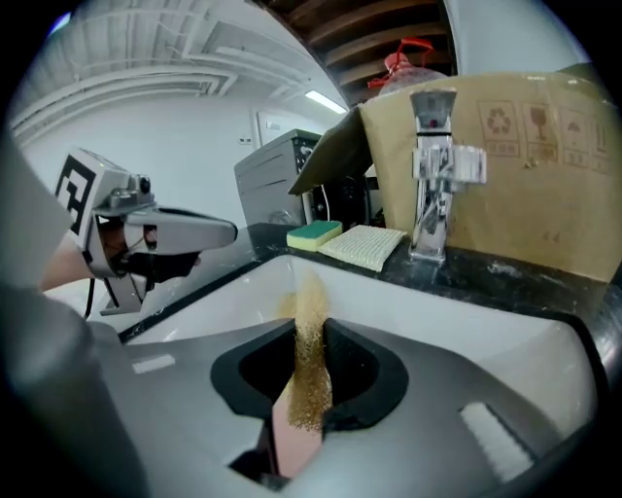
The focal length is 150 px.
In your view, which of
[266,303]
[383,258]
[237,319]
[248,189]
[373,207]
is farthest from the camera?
[373,207]

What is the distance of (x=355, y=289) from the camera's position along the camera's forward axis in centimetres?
19.7

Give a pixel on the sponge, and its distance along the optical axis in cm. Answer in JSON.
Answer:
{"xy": [308, 360], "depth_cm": 8.6}

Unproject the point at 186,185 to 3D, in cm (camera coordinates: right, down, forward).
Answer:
(-158.4, -75.6, 140.6)

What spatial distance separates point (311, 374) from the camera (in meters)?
0.09

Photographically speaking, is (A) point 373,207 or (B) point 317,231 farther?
(A) point 373,207

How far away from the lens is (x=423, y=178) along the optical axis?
0.13 meters

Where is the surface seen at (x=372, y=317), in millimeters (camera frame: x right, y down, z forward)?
(83, 101, 186)

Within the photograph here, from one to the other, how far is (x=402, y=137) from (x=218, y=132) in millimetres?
2445

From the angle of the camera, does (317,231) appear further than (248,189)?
No

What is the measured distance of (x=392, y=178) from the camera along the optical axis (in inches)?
7.91

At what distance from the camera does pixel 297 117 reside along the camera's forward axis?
2421 millimetres

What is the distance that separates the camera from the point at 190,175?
142.4cm

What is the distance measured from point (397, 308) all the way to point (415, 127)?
0.24 meters

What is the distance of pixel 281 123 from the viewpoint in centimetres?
220.9

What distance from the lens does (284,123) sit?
225.3 centimetres

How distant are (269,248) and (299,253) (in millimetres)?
65

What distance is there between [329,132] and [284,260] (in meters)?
0.24
